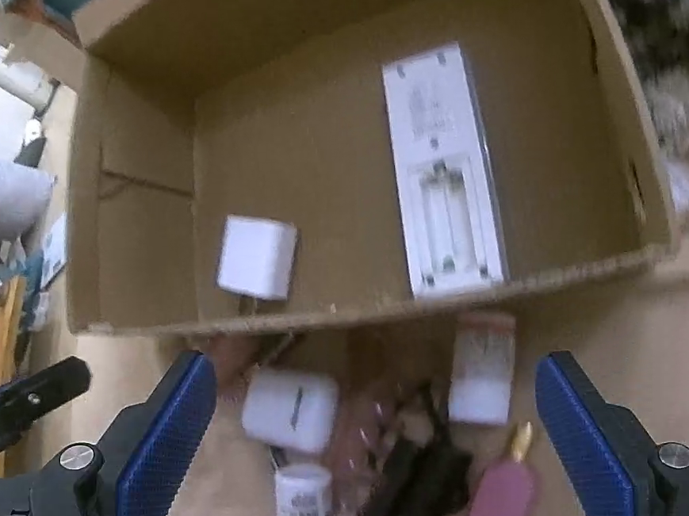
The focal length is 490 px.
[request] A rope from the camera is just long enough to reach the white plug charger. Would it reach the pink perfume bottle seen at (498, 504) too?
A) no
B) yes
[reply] B)
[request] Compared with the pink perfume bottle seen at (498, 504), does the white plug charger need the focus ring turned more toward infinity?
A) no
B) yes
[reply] B)
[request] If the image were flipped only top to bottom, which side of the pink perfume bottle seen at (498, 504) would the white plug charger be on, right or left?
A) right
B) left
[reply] B)
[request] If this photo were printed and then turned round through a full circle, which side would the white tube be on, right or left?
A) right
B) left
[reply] A)
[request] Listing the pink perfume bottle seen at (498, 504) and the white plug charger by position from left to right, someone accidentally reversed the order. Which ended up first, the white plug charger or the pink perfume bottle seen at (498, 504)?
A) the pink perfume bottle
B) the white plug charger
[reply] A)
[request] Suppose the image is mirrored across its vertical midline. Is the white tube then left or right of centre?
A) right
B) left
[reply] B)
